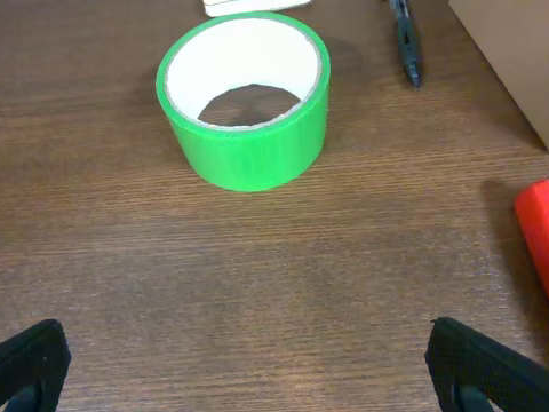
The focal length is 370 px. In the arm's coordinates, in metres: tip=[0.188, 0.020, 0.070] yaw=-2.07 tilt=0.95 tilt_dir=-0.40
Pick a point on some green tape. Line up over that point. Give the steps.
Green tape: at (245, 49)
Going straight down, the gripper lands at: (273, 366)
Error right in the picture ≈ -0.011 m
Error up in the picture ≈ 0.173 m
Picture right, in the arm's axes = (cos(yaw), sin(yaw)) = (cos(-2.07), sin(-2.07)) = (-0.479, -0.878)
Picture up, in the arm's axes = (-sin(yaw), cos(yaw)) = (0.878, -0.479)
Move = error right · picture right + error up · picture up = -0.011 · (-0.479, -0.878) + 0.173 · (0.878, -0.479) = (0.157, -0.073) m
Goal = tip + move = (0.188, 0.020) + (0.157, -0.073) = (0.345, -0.053) m
Length of the move = √(0.157² + (-0.073)²) = 0.173 m
Lined up before moving (within 0.02 m)? 0.173 ≥ 0.02, so no
